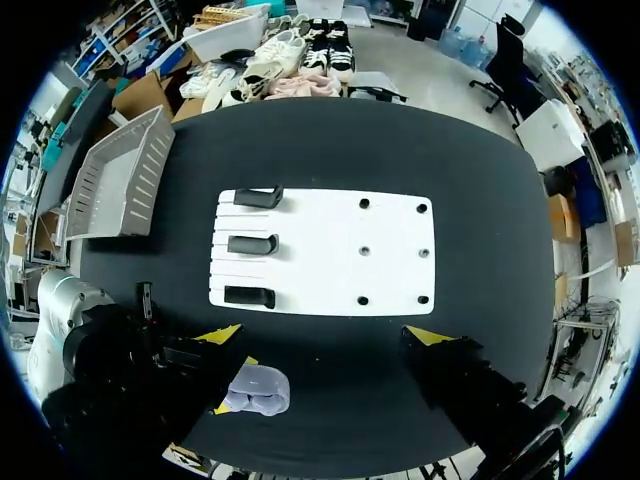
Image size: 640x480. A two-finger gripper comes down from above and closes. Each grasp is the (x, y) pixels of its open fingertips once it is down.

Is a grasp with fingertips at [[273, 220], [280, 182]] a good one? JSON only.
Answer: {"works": true}

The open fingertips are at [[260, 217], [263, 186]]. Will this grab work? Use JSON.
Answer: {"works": true}

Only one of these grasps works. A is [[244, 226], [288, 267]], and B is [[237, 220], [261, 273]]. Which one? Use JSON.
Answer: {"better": "B", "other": "slips"}

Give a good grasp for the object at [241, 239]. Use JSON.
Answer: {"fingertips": [[256, 264], [258, 230]]}

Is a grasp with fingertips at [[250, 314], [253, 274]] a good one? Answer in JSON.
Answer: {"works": true}

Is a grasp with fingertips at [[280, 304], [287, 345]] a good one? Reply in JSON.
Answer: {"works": false, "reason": "finger_hits_object"}

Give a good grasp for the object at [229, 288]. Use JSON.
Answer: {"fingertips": [[254, 278], [254, 311]]}

